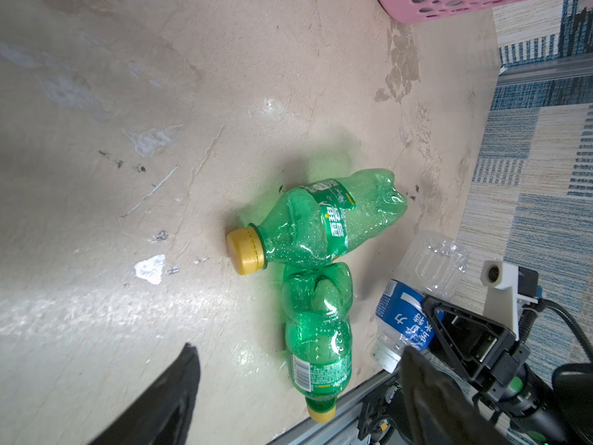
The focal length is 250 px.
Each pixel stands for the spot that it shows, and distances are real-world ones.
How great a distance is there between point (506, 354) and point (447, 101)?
374mm

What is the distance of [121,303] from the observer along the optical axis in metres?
0.14

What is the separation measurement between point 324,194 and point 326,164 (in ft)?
0.22

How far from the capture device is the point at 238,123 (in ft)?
0.56

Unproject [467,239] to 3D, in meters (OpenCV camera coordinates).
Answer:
(0.483, 0.043, 0.696)

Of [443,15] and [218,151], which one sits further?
[443,15]

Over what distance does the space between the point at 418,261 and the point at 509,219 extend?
532 mm

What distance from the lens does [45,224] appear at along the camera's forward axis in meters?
0.12

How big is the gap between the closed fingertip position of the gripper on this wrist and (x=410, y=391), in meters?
0.04

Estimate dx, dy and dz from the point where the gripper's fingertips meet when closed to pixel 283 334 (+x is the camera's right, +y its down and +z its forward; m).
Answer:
(-0.014, 0.055, 0.153)

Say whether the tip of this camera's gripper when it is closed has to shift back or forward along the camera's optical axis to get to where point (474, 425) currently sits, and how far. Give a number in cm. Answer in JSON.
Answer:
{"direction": "back", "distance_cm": 3.5}

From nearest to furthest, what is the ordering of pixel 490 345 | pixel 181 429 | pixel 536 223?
pixel 181 429 < pixel 490 345 < pixel 536 223

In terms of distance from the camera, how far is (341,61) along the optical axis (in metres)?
0.23

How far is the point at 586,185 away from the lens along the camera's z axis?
552 mm

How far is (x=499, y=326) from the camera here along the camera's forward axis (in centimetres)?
25.4

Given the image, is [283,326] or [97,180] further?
[283,326]

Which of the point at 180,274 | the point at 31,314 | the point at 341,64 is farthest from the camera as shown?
the point at 341,64

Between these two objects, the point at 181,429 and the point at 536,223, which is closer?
the point at 181,429

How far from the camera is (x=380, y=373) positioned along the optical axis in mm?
458

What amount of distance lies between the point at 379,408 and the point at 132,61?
0.55 metres

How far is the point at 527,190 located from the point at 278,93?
743 mm

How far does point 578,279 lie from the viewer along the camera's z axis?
1.775ft

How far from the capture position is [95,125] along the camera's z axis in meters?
0.12

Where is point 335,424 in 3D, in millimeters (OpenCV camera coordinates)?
(57, 275, 369)

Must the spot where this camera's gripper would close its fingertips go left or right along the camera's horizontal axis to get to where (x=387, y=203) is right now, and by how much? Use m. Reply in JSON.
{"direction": "right", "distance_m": 0.079}

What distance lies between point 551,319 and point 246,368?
2.338ft

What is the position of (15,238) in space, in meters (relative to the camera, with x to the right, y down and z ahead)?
(-0.124, 0.007, 0.111)
